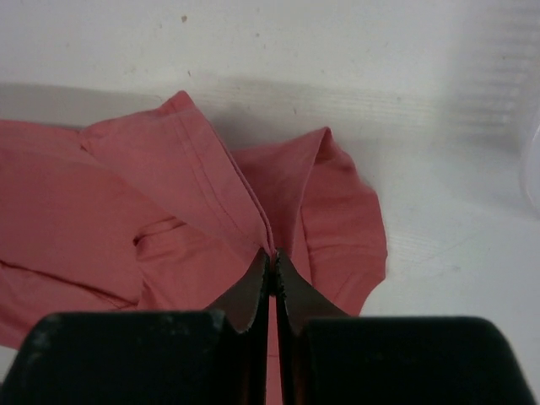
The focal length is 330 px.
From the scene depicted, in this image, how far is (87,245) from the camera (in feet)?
1.247

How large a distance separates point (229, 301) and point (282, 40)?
263 mm

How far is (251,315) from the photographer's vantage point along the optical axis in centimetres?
7.8

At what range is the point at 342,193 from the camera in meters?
0.308

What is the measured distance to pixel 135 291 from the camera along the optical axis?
0.381m

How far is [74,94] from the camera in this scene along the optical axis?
0.338 meters

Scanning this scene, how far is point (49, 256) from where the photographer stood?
1.293 feet

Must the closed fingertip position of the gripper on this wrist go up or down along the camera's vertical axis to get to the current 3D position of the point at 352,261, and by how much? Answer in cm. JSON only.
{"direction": "down", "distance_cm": 3.5}

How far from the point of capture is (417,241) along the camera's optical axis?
308mm

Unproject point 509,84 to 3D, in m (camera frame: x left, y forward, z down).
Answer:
(-0.187, 0.264, -0.099)

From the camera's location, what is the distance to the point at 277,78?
0.973ft

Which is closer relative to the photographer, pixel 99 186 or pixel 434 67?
pixel 434 67

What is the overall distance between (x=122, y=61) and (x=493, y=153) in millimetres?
349

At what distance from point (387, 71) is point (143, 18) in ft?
0.750

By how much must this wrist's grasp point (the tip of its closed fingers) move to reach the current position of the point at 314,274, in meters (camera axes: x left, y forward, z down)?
(-0.039, 0.183, 0.049)

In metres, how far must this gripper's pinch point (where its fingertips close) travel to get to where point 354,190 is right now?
0.175

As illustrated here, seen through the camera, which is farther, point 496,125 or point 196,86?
point 196,86

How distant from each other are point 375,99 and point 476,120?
84 mm

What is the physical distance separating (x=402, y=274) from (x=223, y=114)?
0.230 metres

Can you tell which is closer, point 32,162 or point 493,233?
point 493,233

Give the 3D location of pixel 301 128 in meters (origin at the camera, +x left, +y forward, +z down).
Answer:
(-0.023, 0.303, -0.072)

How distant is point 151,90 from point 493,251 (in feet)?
1.163

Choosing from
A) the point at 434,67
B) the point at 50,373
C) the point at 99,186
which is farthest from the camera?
the point at 99,186

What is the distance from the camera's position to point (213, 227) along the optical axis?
0.825ft

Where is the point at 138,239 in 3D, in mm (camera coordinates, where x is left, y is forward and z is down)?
(151, 363, 34)

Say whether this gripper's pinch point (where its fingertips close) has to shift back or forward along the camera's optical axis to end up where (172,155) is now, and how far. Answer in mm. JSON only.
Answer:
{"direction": "forward", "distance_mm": 103}

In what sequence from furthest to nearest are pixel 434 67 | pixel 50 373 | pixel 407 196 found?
pixel 407 196, pixel 434 67, pixel 50 373
